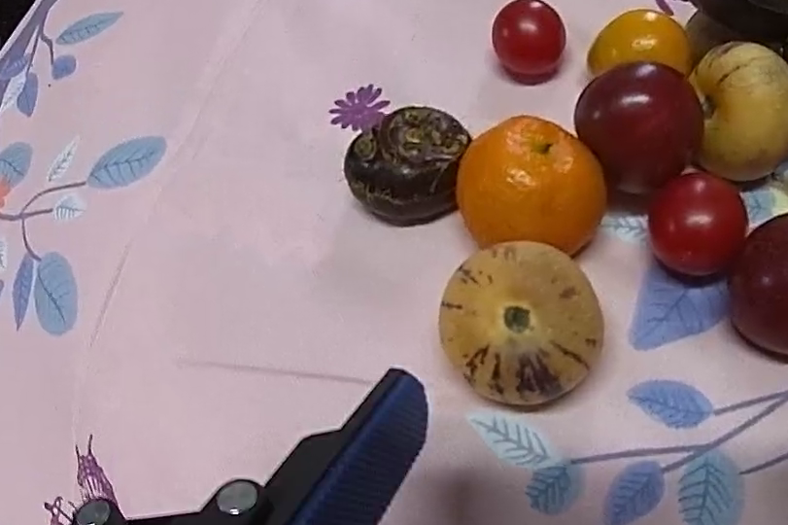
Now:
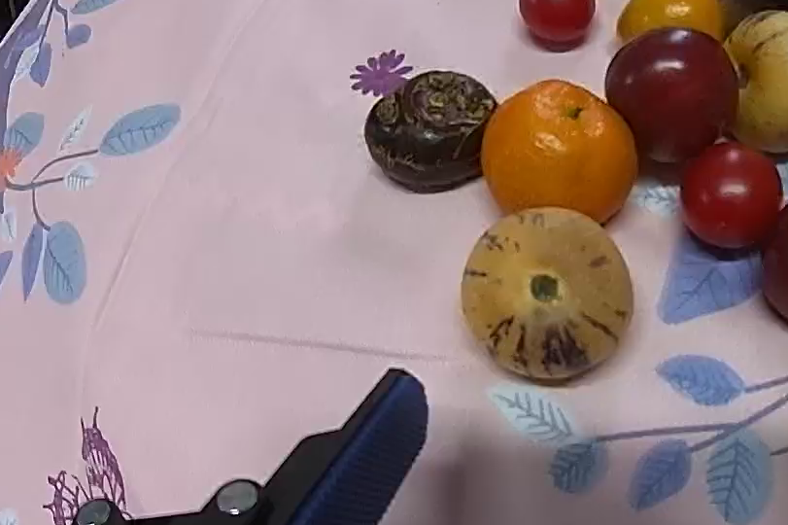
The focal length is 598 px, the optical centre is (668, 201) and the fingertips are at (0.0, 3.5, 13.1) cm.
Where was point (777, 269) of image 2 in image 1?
[743, 295]
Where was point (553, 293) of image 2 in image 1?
[525, 323]
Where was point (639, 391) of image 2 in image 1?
[612, 415]
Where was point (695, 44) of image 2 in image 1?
[660, 78]
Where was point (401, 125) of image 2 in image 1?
[379, 161]
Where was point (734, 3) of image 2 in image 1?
[699, 35]
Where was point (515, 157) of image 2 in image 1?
[488, 192]
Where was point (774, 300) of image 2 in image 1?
[741, 325]
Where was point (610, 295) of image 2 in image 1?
[580, 324]
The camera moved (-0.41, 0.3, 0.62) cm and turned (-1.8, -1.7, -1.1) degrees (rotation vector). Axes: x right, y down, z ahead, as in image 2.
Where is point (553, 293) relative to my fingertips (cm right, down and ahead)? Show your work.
In image 1: (525, 323)
Lens distortion: too large to triangulate
Depth: about 13.3 cm
Right of the camera = (x - centre x) * depth / focal length = (553 - 668) * 13.3 / 598 = -2.6 cm
Down from the camera = (y - centre y) * depth / focal length = (293 - 201) * 13.3 / 598 = 2.0 cm
Offset = (right, down, depth) - fingertips = (-2.6, 2.0, 13.3) - (0.0, 3.5, 13.1) = (-2.6, -1.5, 0.2) cm
If I closed now, would that point be between the fingertips? maybe
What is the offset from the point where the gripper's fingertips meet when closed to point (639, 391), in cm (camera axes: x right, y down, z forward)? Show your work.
In image 1: (612, 415)
Lens distortion: too large to triangulate
Depth: about 15.0 cm
Right of the camera = (x - centre x) * depth / focal length = (639 - 668) * 15.0 / 598 = -0.7 cm
Down from the camera = (y - centre y) * depth / focal length = (391 - 201) * 15.0 / 598 = 4.8 cm
Offset = (right, down, depth) - fingertips = (-0.7, 4.8, 15.0) - (0.0, 3.5, 13.1) = (-0.7, 1.3, 1.9) cm
If I closed now, would that point be between the fingertips? no
